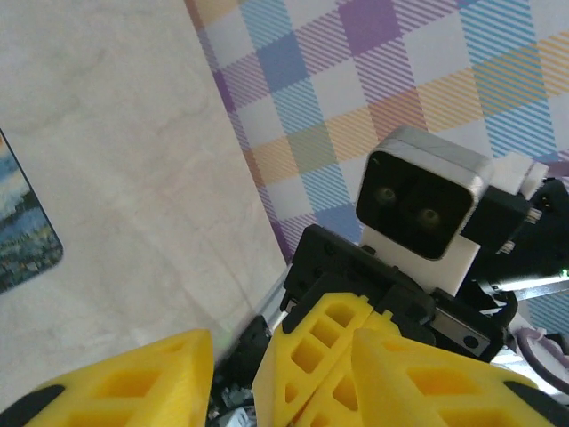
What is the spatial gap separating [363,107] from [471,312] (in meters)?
0.558

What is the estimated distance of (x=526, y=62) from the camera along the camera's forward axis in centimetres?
53.6

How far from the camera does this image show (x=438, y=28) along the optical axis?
1.855ft

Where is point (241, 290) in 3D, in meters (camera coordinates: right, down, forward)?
(-0.066, 0.132, 0.607)

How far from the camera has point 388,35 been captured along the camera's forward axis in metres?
0.597

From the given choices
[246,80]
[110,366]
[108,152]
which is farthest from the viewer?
[246,80]

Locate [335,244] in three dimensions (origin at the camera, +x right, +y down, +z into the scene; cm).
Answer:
(2.7, 1.4, 16.8)

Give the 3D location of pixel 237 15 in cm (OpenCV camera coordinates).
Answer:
(-8.2, -39.3, 68.4)

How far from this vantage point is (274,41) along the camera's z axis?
674 millimetres

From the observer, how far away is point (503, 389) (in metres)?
0.061

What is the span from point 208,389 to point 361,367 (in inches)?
1.50

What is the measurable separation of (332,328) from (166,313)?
1.239ft

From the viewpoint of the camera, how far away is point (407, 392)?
0.060 m

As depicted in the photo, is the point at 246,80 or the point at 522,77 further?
the point at 246,80

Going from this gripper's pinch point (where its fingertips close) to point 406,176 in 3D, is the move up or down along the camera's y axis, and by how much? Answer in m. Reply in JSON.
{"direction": "up", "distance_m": 0.049}

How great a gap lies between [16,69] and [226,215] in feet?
1.147

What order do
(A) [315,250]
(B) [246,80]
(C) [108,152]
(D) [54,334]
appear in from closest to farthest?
(A) [315,250], (D) [54,334], (C) [108,152], (B) [246,80]

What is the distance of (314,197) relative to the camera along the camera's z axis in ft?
2.472

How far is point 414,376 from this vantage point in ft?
0.230

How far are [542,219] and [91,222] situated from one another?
415mm

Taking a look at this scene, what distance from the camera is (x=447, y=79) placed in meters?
0.585

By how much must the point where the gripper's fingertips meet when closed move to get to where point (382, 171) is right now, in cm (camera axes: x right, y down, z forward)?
(3.9, -5.2, 4.0)

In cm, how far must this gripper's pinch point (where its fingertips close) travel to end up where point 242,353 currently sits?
49.2

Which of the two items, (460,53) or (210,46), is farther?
(210,46)

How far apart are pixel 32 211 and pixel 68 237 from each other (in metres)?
0.102

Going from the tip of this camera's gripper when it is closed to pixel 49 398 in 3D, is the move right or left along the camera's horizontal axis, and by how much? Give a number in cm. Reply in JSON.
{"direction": "left", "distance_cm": 4.0}

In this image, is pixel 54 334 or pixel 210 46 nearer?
pixel 54 334
